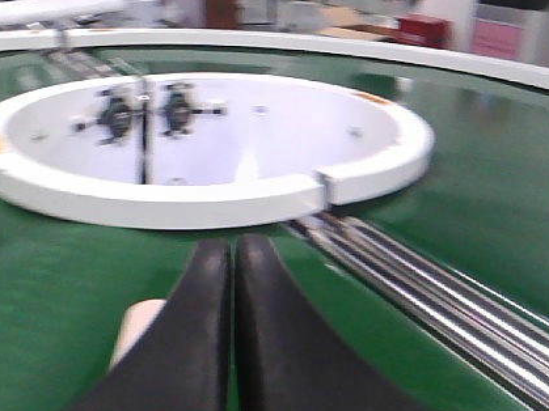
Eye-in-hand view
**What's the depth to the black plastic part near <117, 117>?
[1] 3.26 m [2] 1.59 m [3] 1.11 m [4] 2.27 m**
3

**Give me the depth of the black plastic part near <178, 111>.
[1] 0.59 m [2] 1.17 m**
2

